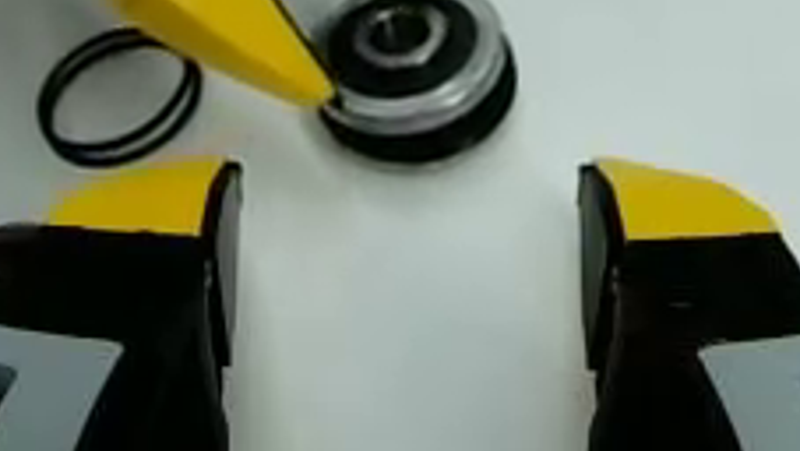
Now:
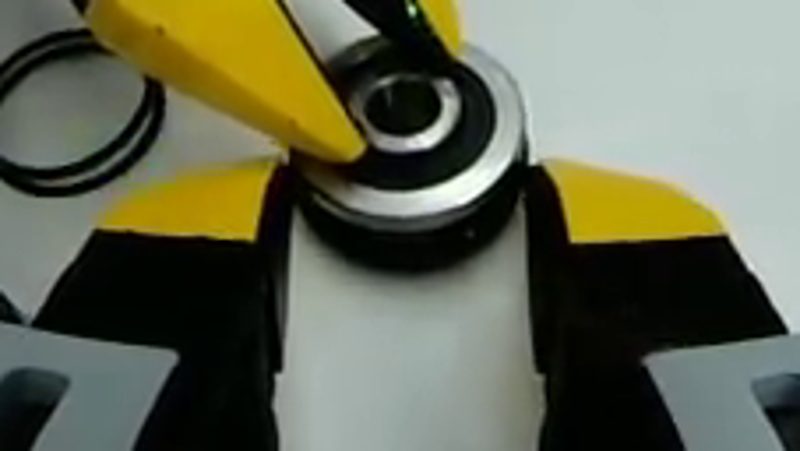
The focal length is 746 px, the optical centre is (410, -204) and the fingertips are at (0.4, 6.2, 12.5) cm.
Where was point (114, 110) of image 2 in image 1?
[157, 91]
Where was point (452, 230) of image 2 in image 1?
[447, 129]
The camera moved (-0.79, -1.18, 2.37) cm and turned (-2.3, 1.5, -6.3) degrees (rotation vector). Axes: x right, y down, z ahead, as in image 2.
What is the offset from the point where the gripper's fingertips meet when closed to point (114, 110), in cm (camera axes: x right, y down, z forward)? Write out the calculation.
Same point in image 1: (157, 91)
Lens distortion: too large to triangulate
Depth ≈ 14.2 cm
Right of the camera ≈ -6.4 cm
Down from the camera ≈ 6.8 cm
From the fingertips = (right, down, depth) − fingertips = (-6.4, 6.8, 14.2) − (0.4, 6.2, 12.5) = (-6.8, 0.6, 1.7) cm
Between the fingers? no
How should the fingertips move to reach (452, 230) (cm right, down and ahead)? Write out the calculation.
Same point in image 1: (447, 129)
Lens distortion: too large to triangulate
Depth ≈ 10.7 cm
Right of the camera ≈ 0.7 cm
Down from the camera ≈ 7.1 cm
From the fingertips = (right, down, depth) − fingertips = (0.7, 7.1, 10.7) − (0.4, 6.2, 12.5) = (0.3, 0.9, -1.8) cm
Between the fingers? yes
